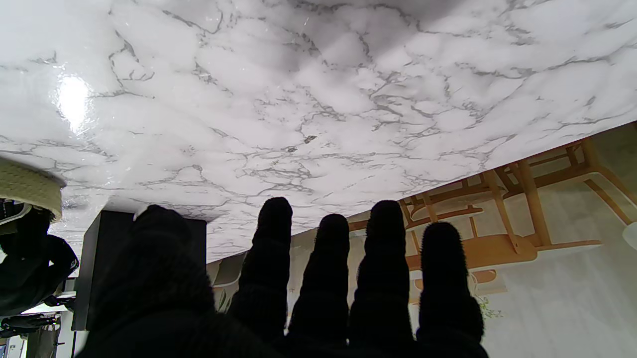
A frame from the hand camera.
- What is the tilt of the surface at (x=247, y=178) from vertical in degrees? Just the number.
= 90
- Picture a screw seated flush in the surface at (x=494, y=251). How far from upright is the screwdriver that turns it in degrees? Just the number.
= 83
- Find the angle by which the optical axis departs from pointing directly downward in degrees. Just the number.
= 67
